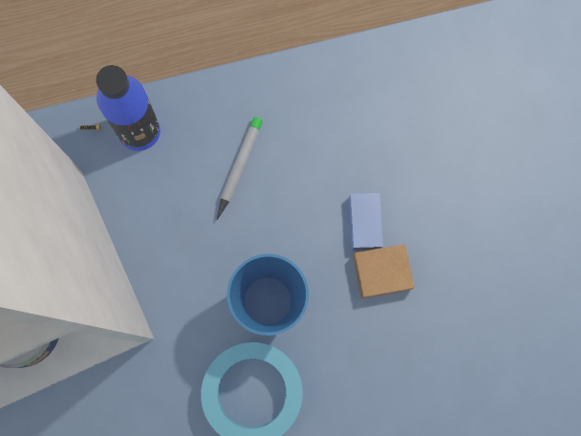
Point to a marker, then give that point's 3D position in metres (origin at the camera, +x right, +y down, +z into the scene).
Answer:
(239, 164), at (-0.060, -0.062, 0.828)

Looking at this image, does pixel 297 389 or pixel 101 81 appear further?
pixel 297 389

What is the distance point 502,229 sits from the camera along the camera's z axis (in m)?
0.838

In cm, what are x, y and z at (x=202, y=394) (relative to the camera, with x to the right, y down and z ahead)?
(-9.7, 19.3, 76.2)

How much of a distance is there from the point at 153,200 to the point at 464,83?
16.17 inches

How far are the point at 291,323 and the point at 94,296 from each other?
0.749 ft

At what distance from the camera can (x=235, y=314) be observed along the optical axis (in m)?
0.721

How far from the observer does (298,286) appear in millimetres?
756

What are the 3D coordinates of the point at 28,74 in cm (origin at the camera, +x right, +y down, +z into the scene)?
(-57.9, -31.7, 157.6)

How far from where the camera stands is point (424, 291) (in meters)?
0.819

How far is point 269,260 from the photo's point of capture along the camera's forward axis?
746 mm

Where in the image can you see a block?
[365, 221]

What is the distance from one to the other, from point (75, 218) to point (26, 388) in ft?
0.793

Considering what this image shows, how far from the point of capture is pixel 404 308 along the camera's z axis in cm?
81.4

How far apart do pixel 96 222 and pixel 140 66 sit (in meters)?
0.901

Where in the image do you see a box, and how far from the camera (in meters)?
(383, 271), 0.800 meters

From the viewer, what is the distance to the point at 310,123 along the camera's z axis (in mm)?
855

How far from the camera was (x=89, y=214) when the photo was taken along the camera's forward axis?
0.738m
